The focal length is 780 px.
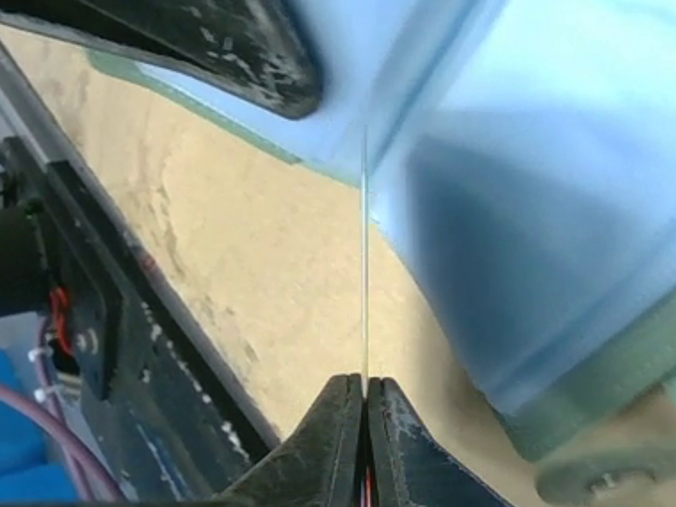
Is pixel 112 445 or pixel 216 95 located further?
pixel 112 445

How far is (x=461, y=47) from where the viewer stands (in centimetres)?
15.5

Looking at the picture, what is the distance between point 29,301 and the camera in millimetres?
445

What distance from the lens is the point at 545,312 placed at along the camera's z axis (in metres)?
0.152

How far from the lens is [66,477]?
53.6 centimetres

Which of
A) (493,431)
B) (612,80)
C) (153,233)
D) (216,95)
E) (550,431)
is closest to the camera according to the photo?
(612,80)

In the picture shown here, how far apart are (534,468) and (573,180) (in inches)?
2.77

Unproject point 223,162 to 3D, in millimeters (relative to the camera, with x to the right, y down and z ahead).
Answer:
(-41, -32, 280)

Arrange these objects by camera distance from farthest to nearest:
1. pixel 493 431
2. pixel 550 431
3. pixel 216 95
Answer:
pixel 216 95 > pixel 493 431 > pixel 550 431

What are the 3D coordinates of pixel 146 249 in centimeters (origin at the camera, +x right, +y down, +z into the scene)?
(-8.9, -0.2, 36.6)

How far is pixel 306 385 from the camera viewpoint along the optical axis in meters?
0.255

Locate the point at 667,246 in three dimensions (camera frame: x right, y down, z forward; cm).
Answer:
(5.6, -0.1, 12.9)

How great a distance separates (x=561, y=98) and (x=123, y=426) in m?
0.329

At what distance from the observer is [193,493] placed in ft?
1.137

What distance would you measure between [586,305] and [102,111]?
0.976ft

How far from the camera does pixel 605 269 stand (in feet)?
0.456

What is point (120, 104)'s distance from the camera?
14.20 inches

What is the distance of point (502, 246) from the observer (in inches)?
6.24

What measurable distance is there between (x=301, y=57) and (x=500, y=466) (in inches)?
4.16

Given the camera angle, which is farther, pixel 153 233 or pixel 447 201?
pixel 153 233

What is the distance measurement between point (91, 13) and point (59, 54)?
0.281 m

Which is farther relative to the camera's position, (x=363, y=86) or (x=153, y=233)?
(x=153, y=233)
